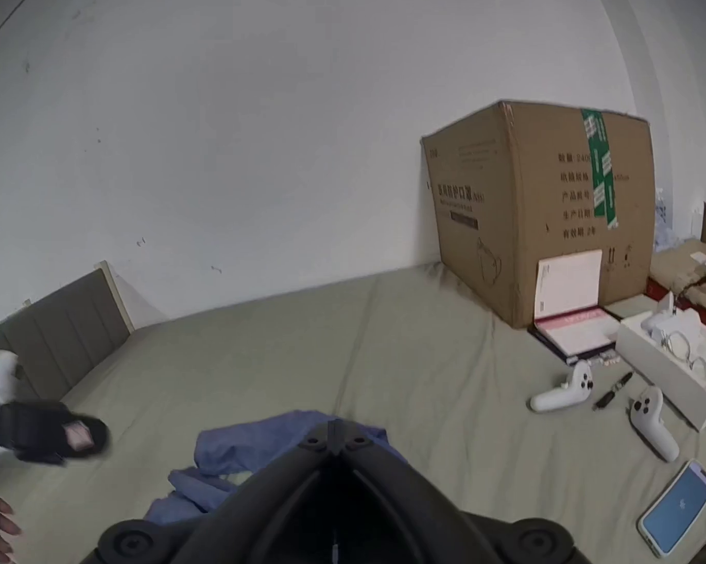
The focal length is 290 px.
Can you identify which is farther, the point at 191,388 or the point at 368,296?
the point at 368,296

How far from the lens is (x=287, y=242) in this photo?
1.133 m

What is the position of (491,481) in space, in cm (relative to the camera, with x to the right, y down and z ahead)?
(18.8, 25.7, 29.8)

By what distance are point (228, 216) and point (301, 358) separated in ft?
2.329

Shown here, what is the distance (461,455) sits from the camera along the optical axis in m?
0.351

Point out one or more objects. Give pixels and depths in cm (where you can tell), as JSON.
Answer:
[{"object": "pen", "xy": [611, 392]}, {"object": "open white box", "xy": [673, 365]}, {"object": "phone", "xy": [676, 506]}, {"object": "shirt", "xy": [231, 448], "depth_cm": 38.8}]

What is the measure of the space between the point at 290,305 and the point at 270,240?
28.6cm

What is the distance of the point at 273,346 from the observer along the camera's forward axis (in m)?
0.767

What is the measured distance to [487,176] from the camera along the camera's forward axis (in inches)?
24.51

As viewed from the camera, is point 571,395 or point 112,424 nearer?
point 571,395

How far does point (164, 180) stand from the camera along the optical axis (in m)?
1.010

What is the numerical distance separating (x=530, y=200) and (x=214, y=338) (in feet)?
3.193

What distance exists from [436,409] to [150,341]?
1.094m

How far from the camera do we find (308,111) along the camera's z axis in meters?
0.979

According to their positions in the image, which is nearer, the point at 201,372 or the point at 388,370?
the point at 388,370

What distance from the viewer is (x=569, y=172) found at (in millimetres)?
500

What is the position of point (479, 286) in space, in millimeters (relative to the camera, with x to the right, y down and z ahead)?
(374, 9, 817)

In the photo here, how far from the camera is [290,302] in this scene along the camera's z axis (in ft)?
3.474
